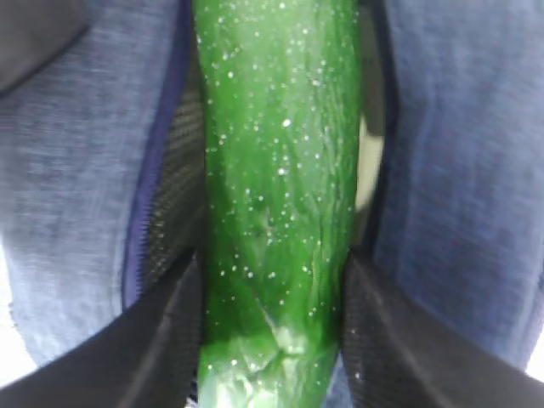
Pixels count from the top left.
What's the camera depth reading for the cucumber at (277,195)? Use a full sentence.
The distance between the lens and the cucumber at (277,195) is 9.3 centimeters.
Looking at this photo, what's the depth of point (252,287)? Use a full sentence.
The camera is separated from point (252,287) by 9.5 centimeters.
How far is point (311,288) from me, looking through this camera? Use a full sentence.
The range from the camera to point (311,288) is 9.5 centimeters.
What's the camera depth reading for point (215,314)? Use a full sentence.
Point (215,314) has a depth from the camera of 9.9 centimeters.
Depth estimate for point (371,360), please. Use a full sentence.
From the viewpoint of this photo, point (371,360) is 8.5 centimeters away.
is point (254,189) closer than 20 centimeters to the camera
yep
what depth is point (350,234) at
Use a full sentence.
The depth of point (350,234) is 10.2 centimeters.
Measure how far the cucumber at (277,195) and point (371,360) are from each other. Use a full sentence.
The estimated distance from point (371,360) to the cucumber at (277,195) is 3.9 centimeters.
